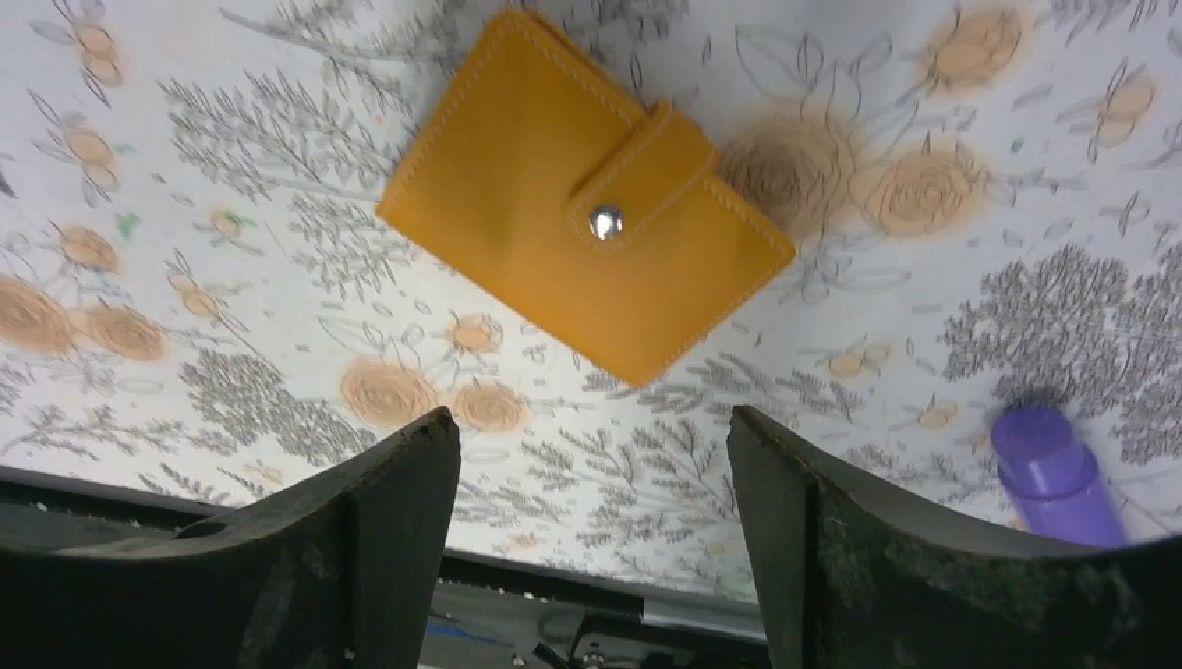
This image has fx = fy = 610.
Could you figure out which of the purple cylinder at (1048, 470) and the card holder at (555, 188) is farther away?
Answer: the purple cylinder
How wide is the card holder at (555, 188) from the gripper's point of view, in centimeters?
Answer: 10.3 centimeters
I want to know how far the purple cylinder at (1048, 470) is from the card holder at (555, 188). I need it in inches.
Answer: 7.7 inches
